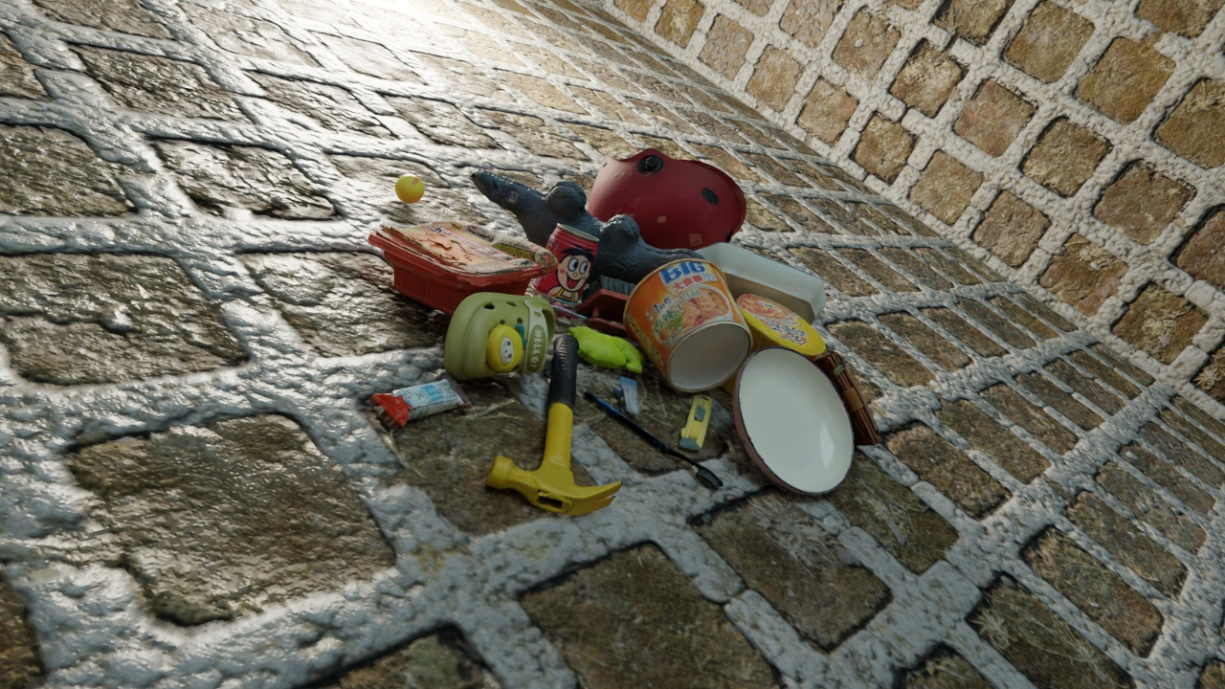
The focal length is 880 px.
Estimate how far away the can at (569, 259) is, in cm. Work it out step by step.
Opposite edges: (578, 230), (556, 301)
Real span parallel to the image plane ≈ 9.8 cm
Span in pixels = √((578 - 556)² + (301 - 230)²) = 74 px
Depth = focal length · real span / span in pixels = 880 · 9.8 / 74 = 116.5 cm
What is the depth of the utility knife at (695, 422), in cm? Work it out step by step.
Opposite edges: (703, 394), (688, 450)
Real span parallel to the image plane ≈ 7.2 cm
Span in pixels = √((703 - 688)² + (450 - 394)²) = 58 px
Depth = focal length · real span / span in pixels = 880 · 7.2 / 58 = 109.2 cm
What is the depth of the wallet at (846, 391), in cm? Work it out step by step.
Opposite edges: (826, 351), (873, 445)
Real span parallel to the image plane ≈ 14.0 cm
Span in pixels = √((873 - 826)² + (445 - 351)²) = 105 px
Depth = focal length · real span / span in pixels = 880 · 14.0 / 105 = 117.3 cm
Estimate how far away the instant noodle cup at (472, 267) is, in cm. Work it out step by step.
Opposite edges: (387, 261), (555, 261)
Real span parallel to the image plane ≈ 19.6 cm
Span in pixels = 555 - 387 = 168 px
Depth = focal length · real span / span in pixels = 880 · 19.6 / 168 = 102.7 cm
